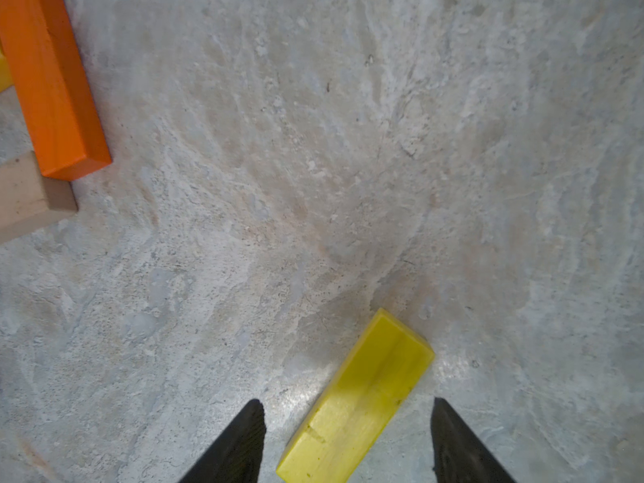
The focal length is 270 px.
In 3D, how far are the fingertips from the orange bar at [34, 24]? around 226 mm
Which way, and how far, should the hand shift sideways to be centered on the yellow block at [391, 356]? right: 21 mm
Distance the end effector must still advance to draw even with the yellow block at [391, 356]? around 28 mm
